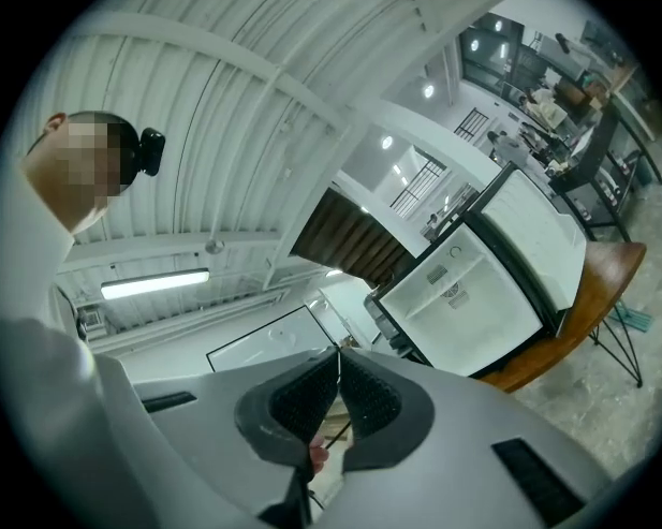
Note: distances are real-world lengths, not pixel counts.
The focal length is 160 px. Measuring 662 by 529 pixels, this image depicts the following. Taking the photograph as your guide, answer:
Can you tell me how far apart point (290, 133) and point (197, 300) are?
2769 millimetres

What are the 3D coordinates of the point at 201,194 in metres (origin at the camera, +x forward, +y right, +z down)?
(1.269, -1.254, -0.674)

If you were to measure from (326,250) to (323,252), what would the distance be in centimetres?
7.5

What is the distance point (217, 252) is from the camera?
57.68 inches

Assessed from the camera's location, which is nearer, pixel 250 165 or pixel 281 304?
pixel 250 165

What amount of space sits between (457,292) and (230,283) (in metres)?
2.989

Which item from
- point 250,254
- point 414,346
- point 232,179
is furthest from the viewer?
point 250,254

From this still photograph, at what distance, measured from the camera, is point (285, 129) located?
1.303 meters

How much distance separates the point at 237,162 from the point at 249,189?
14.89 inches

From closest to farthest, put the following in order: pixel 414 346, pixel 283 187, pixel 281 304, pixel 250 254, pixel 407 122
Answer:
1. pixel 414 346
2. pixel 407 122
3. pixel 283 187
4. pixel 250 254
5. pixel 281 304

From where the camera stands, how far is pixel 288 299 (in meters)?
3.770

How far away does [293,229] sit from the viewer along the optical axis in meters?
2.211

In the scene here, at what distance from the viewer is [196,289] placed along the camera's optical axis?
2074 mm

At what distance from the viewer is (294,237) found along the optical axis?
2.358 m

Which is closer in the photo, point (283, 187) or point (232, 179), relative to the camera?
point (232, 179)

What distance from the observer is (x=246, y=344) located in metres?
1.363

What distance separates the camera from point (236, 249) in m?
2.115

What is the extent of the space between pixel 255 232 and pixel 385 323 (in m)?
2.481

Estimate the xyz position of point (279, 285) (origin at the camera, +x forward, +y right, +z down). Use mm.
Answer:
(3143, -1028, 425)

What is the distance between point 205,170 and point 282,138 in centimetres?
79.1

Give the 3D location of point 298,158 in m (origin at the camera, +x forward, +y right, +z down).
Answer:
(1.653, -0.374, -1.212)

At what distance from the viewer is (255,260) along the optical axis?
255.3 cm

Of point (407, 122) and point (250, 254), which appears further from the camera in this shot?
point (250, 254)
